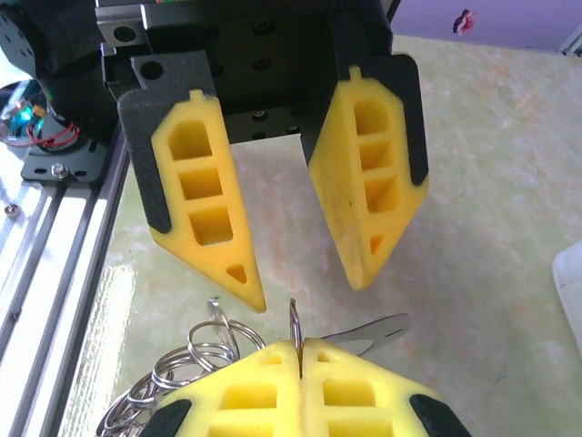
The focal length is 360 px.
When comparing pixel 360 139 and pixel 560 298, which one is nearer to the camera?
pixel 360 139

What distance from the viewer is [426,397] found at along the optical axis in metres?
0.063

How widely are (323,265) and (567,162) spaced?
1.211 ft

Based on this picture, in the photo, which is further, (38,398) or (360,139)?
(38,398)

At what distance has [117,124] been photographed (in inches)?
14.55

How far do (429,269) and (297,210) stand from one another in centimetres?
13.9

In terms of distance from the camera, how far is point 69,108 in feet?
1.085

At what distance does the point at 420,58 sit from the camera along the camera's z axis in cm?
52.7

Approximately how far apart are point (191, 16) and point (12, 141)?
343 millimetres

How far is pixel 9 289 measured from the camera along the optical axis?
27.7 centimetres

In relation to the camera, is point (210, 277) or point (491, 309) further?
point (491, 309)

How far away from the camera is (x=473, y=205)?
1.281ft

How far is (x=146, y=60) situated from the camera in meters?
0.097

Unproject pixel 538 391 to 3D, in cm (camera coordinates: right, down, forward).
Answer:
(20.5, 14.4, 29.3)

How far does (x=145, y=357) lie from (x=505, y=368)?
0.968 ft

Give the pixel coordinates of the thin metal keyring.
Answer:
(295, 320)

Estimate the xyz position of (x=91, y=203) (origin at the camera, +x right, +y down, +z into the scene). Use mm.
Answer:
(-187, -14, 325)

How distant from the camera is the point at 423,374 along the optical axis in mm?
287
